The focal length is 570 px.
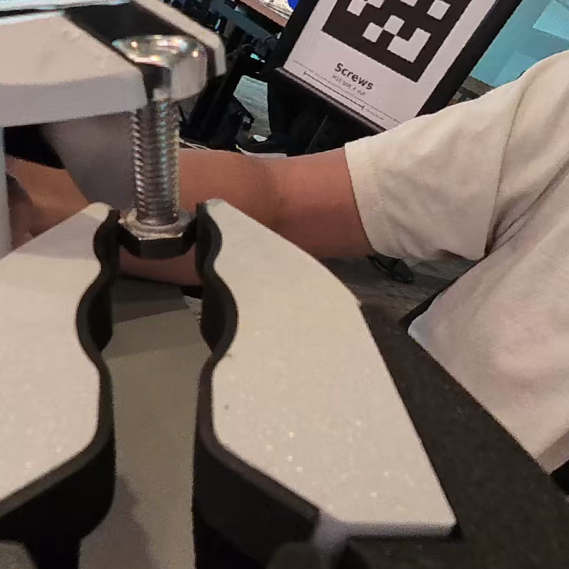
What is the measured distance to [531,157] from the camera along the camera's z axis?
0.439 m

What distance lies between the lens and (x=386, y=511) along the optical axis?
6.9 cm

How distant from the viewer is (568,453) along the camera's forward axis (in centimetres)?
41.5

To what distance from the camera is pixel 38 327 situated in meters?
0.083

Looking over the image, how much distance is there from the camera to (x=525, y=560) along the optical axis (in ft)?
0.223

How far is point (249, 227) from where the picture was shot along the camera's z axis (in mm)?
115

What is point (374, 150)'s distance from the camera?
0.461m

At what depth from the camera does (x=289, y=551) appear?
0.205ft

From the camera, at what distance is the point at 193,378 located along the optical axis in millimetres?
344
